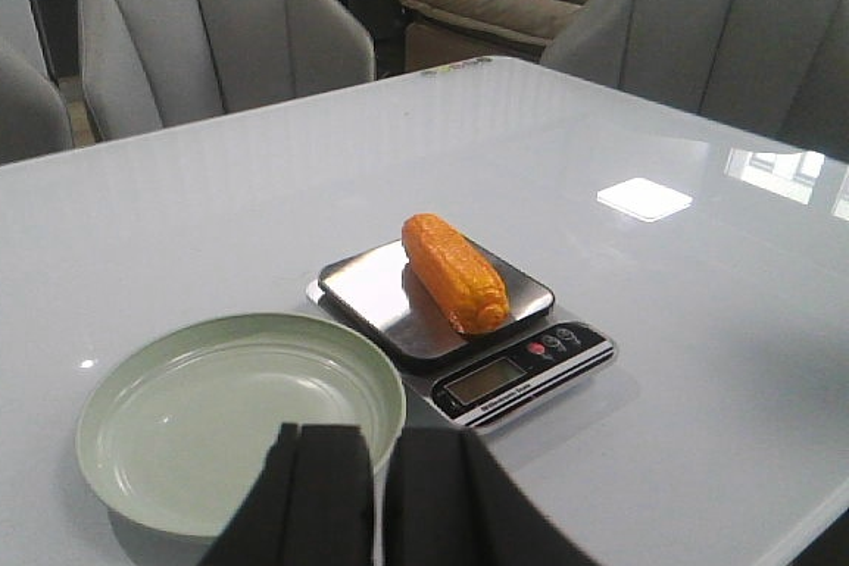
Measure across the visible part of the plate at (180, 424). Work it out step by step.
Physical size ≈ 19.5 cm
Edge pixels: (86, 478), (384, 356)
Size in pixels = √((384 - 86)² + (478 - 356)²) = 322 px
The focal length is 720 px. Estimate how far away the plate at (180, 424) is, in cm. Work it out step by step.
Depth = focal length · physical size / size in pixels = 720 · 19.5 / 322 = 43.6 cm
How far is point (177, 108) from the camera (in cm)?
118.3
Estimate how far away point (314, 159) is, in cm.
83.5
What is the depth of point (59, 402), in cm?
49.4
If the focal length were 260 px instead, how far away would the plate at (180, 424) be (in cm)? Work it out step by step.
Depth = focal length · physical size / size in pixels = 260 · 19.5 / 322 = 15.7 cm
